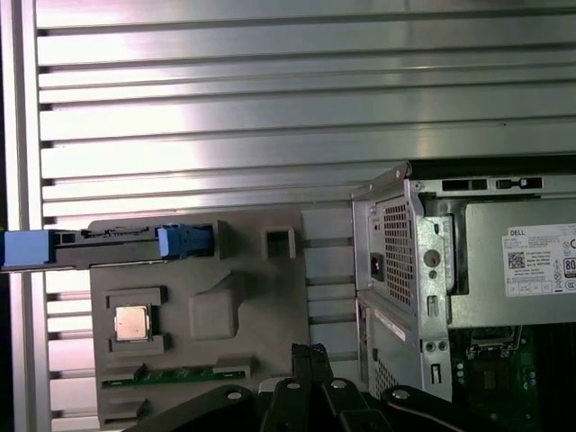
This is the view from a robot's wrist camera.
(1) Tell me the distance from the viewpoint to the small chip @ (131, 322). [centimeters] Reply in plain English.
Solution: 34.4 centimeters from the camera.
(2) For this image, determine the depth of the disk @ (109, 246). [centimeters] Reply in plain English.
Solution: 21.2 centimeters from the camera.
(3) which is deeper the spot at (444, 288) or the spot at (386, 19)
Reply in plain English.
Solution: The spot at (386, 19) is the farther one.
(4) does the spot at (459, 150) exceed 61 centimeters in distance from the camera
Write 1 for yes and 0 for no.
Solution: 0
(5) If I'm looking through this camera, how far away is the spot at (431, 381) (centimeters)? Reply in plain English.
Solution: Roughly 19.6 centimeters from the viewpoint.
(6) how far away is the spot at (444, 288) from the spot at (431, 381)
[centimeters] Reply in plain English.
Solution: Best guess: 5.2 centimeters.
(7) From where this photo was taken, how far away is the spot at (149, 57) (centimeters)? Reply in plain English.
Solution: Close to 37.3 centimeters.
